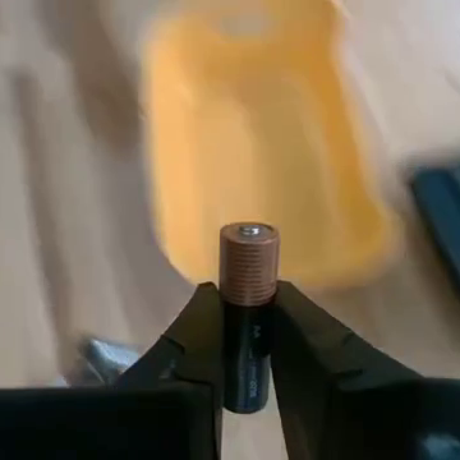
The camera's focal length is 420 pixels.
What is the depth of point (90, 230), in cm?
25.4
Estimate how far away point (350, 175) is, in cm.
24.1
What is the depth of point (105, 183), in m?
0.262
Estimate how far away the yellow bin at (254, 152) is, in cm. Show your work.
Physical span ≈ 12.2 cm
Edges: (148, 151), (354, 137)
Span in the image = √((354 - 148)² + (151 - 137)²) = 206 px
Distance from the camera = focal length · physical span / span in the image = 420 · 12.2 / 206 = 24.9 cm
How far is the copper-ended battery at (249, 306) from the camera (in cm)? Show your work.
Physical span ≈ 4.4 cm
Edges: (249, 222), (249, 412)
Span in the image = 412 - 222 = 190 px
Distance from the camera = focal length · physical span / span in the image = 420 · 4.4 / 190 = 9.7 cm
